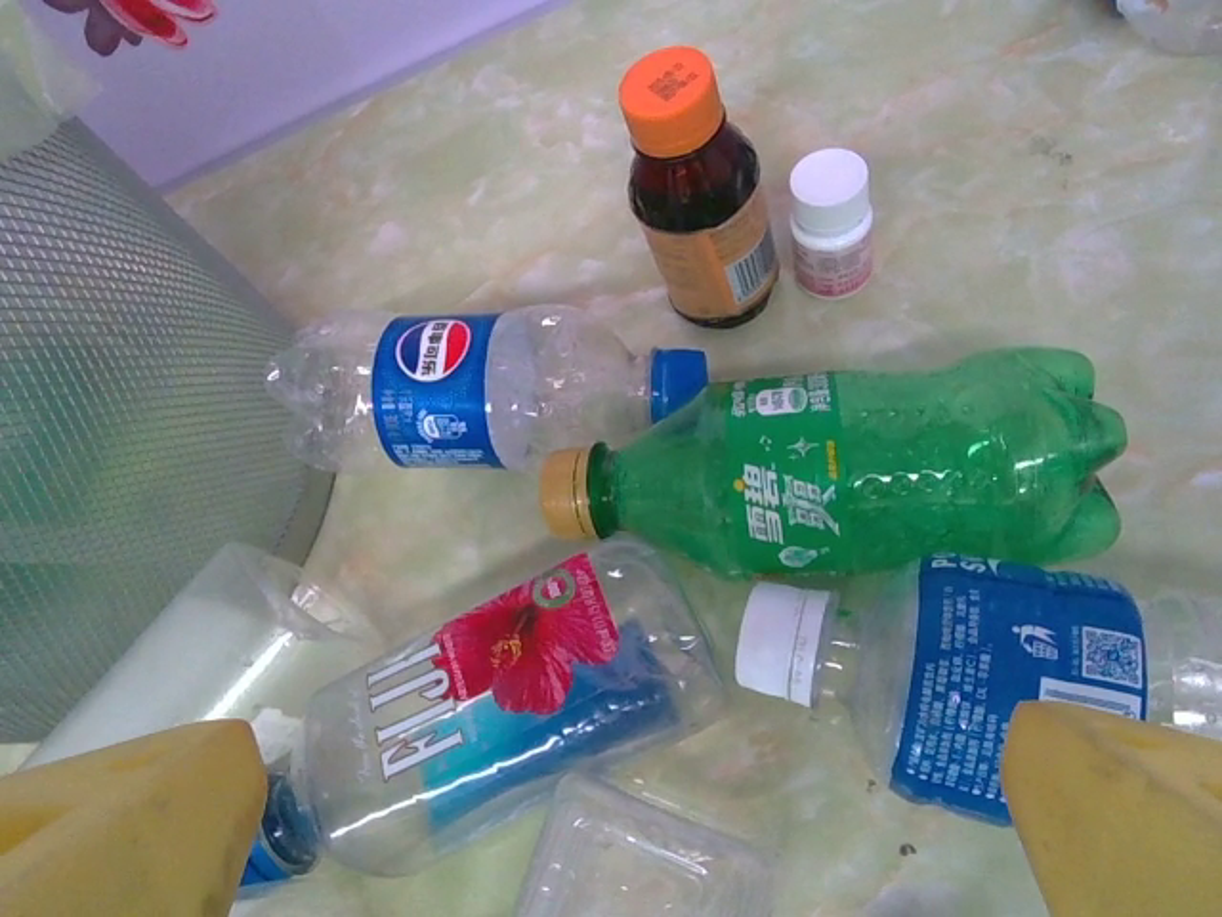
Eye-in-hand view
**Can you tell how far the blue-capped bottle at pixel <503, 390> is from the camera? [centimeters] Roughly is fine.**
25 centimeters

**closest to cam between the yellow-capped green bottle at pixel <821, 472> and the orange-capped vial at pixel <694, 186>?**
the yellow-capped green bottle

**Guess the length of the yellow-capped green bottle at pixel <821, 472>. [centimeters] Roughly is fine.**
16 centimeters

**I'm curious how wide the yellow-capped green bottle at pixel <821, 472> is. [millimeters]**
55 millimeters

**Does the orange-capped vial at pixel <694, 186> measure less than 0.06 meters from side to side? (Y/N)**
Y

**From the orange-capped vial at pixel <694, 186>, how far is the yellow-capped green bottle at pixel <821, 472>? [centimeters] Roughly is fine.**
10 centimeters

